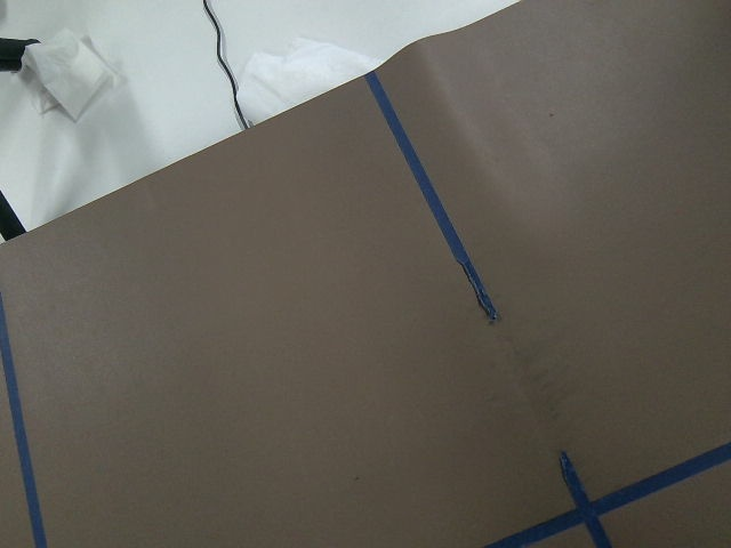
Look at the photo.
<question>What is the distance between the camera and point (298, 436)?</question>
<answer>about 41.7 cm</answer>
<question>How far off is point (270, 56) from whoever took this picture?</question>
<answer>about 63.0 cm</answer>
<question>From this vantage point, how far off is point (569, 256)?</question>
<answer>about 41.6 cm</answer>
<question>Point (298, 436) is how far from point (432, 86)?</question>
<answer>about 32.3 cm</answer>
